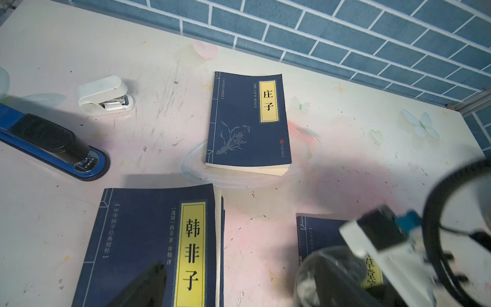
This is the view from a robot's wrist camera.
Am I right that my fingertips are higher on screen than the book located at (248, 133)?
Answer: no
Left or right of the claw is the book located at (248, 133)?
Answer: right
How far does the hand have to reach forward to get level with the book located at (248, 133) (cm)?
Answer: 21.1
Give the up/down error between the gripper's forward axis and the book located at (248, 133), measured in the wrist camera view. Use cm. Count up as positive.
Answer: +0.1
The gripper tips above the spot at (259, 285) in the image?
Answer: yes
